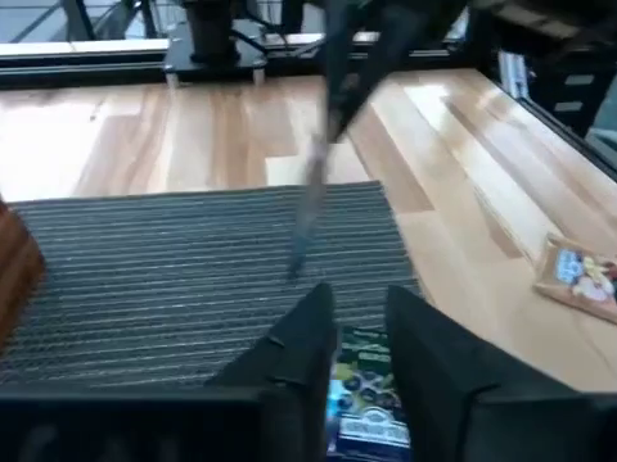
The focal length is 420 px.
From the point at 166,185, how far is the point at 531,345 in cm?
30.8

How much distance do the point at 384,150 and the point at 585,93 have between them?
446 mm

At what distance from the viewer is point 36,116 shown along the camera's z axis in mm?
478

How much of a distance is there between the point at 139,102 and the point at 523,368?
20.88 inches

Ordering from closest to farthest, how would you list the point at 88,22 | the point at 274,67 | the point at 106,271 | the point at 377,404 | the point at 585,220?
the point at 377,404 < the point at 106,271 < the point at 585,220 < the point at 274,67 < the point at 88,22

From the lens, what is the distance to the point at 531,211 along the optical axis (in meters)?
0.337

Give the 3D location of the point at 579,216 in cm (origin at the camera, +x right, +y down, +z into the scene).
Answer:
(22.3, -1.2, 33.1)

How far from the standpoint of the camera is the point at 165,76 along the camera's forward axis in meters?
0.544

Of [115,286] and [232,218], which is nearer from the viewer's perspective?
[115,286]

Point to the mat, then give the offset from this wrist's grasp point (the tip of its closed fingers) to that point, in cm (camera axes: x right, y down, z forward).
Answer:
(174,258), offset (-11.0, -0.1, 19.0)

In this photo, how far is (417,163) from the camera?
0.396m

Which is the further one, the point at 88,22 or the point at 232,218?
the point at 88,22

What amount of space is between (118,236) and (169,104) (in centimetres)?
24.0

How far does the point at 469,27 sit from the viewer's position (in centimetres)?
56.0

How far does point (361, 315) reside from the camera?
10.10 inches

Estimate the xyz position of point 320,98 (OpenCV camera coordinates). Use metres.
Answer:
(0.015, -0.164, 0.514)

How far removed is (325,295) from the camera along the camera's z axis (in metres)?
0.094

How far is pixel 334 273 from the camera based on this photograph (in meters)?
0.285
